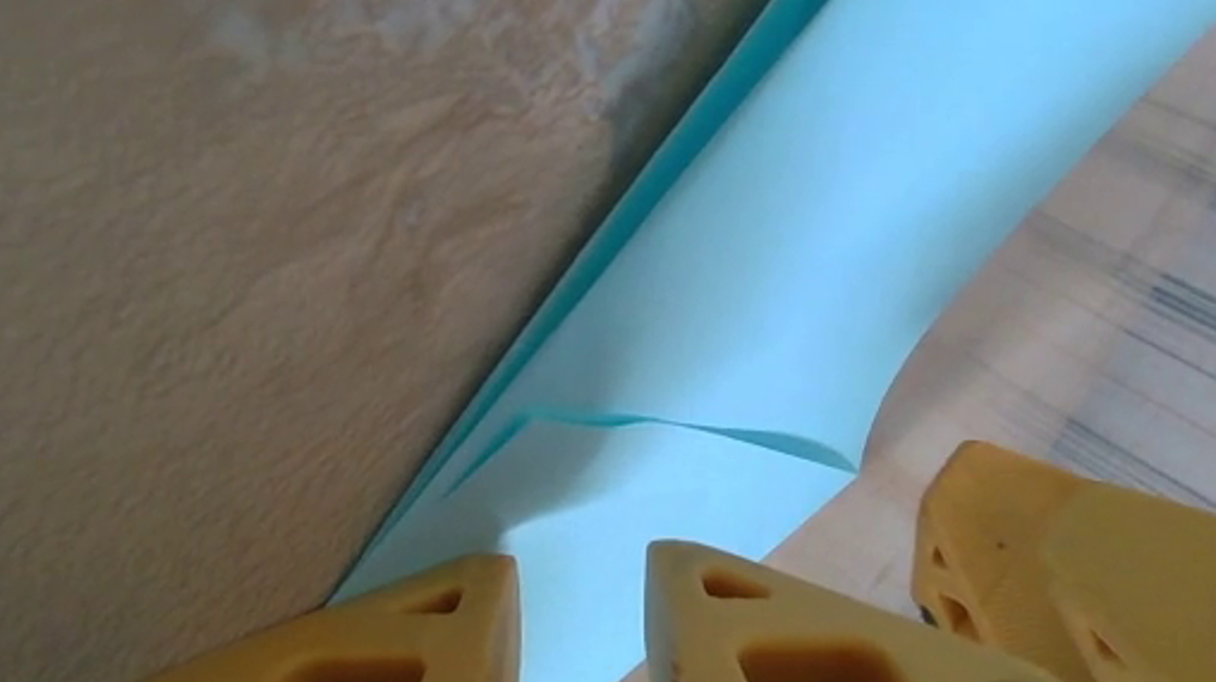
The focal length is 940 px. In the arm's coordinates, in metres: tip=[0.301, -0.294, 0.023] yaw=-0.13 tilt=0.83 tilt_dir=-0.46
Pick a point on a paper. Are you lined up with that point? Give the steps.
Paper: at (688, 393)
Where the gripper would land, going straight down: (546, 559)
Error right in the image ≈ 0.021 m
Error up in the image ≈ 0.009 m
Image right, in the arm's axes = (cos(yaw), sin(yaw)) = (cos(-0.13), sin(-0.13)) = (0.992, -0.130)
Image up, in the arm's axes = (-sin(yaw), cos(yaw)) = (0.130, 0.992)
Move = error right × image right + error up × image up = 0.021 × (0.992, -0.130) + 0.009 × (0.130, 0.992) = (0.022, 0.006) m
Goal = tip + move = (0.301, -0.294) + (0.022, 0.006) = (0.323, -0.288) m
Length of the move = √(0.022² + 0.006²) = 0.023 m
Lined up (within 0.02 m)? 0.023 ≥ 0.02, so no
